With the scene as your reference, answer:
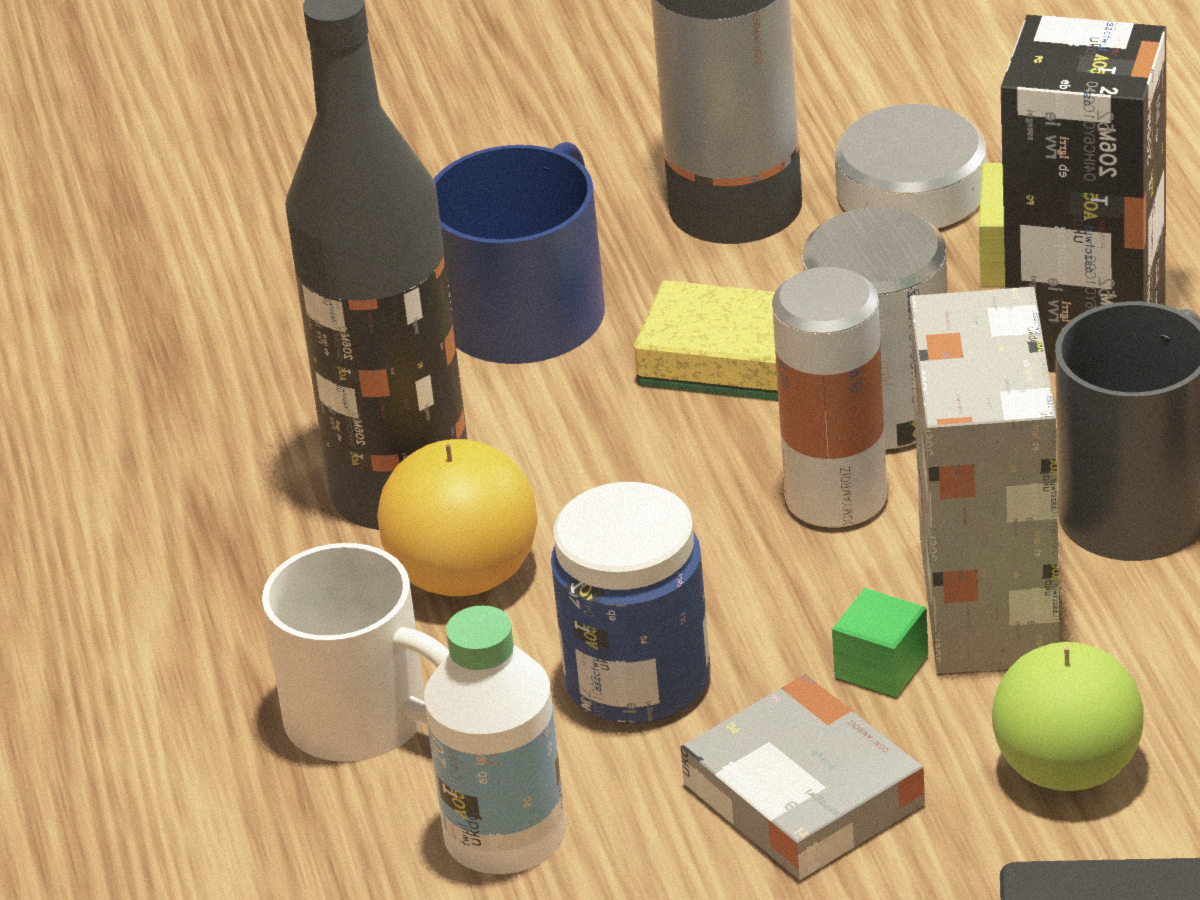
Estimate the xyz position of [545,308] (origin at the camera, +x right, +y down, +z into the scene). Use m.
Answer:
(-0.029, -0.076, 2.309)

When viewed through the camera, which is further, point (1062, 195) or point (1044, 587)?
point (1062, 195)

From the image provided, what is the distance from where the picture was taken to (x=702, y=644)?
208.7cm

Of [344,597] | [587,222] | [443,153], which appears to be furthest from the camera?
[443,153]

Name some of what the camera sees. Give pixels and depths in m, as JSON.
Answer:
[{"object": "box", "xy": [985, 477], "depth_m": 2.027}, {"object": "bottle", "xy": [368, 275], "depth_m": 2.123}]

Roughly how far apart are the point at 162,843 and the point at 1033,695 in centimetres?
42.3

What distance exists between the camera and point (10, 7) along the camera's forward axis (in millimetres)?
2652

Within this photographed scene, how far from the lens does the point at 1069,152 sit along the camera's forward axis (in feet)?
7.192

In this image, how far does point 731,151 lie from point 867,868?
508mm

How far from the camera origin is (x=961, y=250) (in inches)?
93.60

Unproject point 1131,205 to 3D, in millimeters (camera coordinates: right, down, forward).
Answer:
(274, -126, 2203)

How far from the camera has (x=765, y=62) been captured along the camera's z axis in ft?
7.649

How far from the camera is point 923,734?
207.4cm

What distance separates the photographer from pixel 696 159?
2.369 m

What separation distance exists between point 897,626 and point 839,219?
0.814 feet

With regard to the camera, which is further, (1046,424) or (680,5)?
(680,5)

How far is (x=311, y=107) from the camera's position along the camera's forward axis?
253.9cm

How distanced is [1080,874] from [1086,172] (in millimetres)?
406
